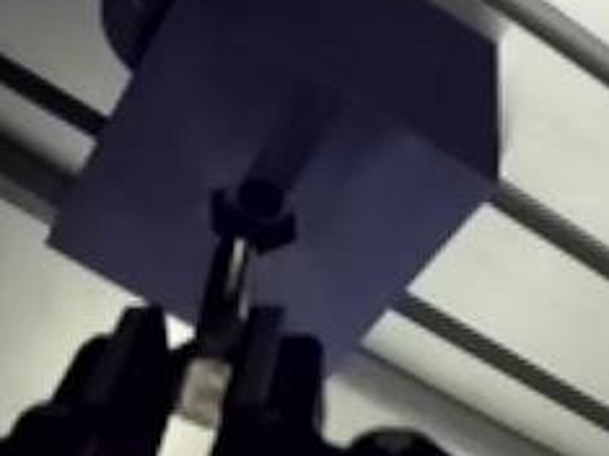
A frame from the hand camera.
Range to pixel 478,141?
20.7 cm.
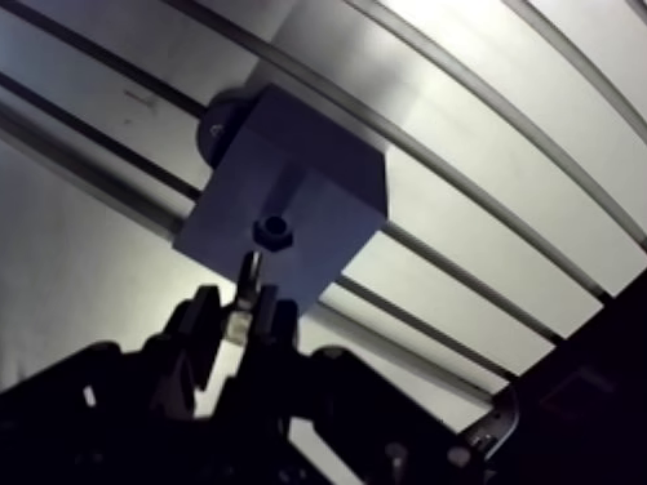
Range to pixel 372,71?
24.6 cm.
